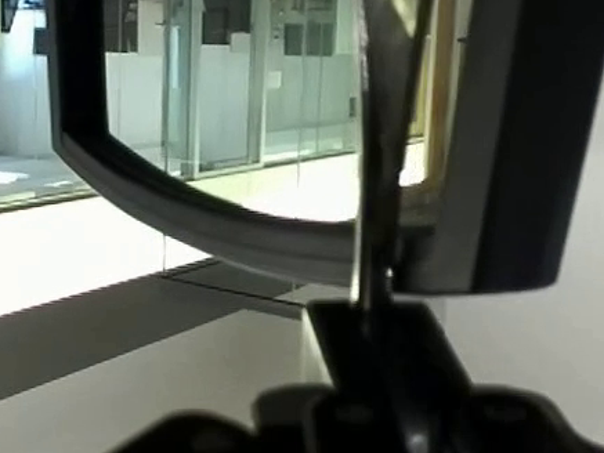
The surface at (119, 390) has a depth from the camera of 3.290 metres.
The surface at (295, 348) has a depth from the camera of 4.190 metres.
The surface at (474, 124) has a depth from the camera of 0.145 metres.
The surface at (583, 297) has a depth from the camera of 3.322 metres.
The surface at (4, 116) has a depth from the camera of 5.343 metres.
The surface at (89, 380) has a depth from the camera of 3.164 metres.
